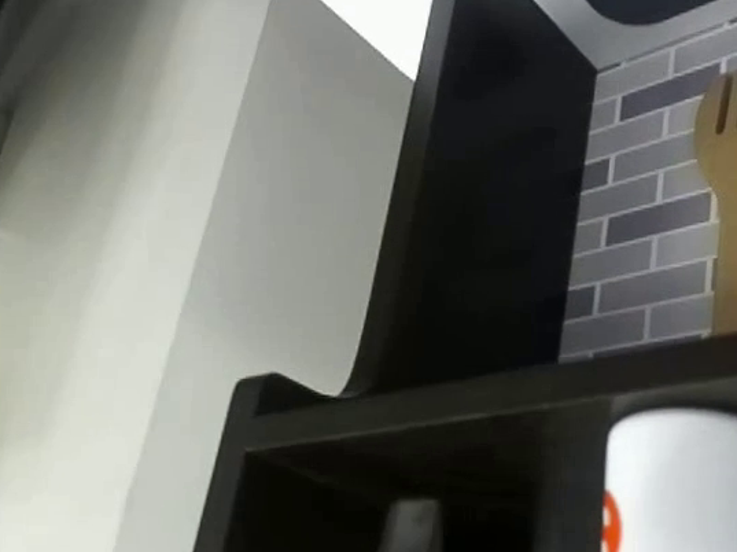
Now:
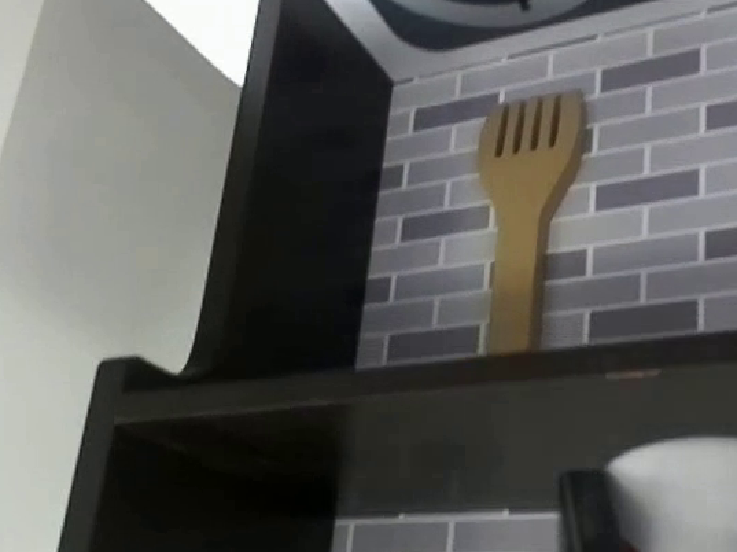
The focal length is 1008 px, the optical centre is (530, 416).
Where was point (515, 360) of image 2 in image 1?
[732, 345]
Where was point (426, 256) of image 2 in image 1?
[635, 259]
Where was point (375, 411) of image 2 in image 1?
[546, 427]
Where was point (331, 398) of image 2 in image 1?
[480, 412]
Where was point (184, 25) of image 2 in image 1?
[369, 26]
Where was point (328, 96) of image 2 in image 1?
[520, 83]
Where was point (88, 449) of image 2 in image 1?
[217, 483]
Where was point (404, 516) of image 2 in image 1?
out of view
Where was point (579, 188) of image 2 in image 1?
out of view
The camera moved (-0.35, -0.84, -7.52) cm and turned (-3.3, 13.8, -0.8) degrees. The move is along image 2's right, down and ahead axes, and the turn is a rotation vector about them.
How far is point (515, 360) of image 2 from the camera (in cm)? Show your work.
Same point in image 1: (732, 345)
Lens distortion: small
Without the rotation = (732, 345) rotated by (3.3, -13.8, 0.8) degrees = (488, 289)
Parallax in y = 289 - 360 = -71 px
Pixels from centre = 289 - 416 = -127 px
Depth = (focal length · move down - pixels from centre · move ahead) / parallax = (1008 · (-0.84) - (-127) · (-7.52)) / (-71) = (-846.72 - 955.04) / (-71) = -1801.76 / (-71) = 25.4 cm
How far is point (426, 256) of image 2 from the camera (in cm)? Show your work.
Same point in image 1: (635, 259)
Lens distortion: small
Without the rotation = (635, 259) rotated by (3.3, -13.8, 0.8) degrees = (393, 198)
Parallax in y = 198 - 256 = -58 px
Pixels from centre = 198 - 416 = -218 px
Depth = (focal length · move down - pixels from centre · move ahead) / parallax = (1008 · (-0.84) - (-218) · (-7.52)) / (-58) = (-846.72 - 1639.36) / (-58) = -2486.08 / (-58) = 42.9 cm
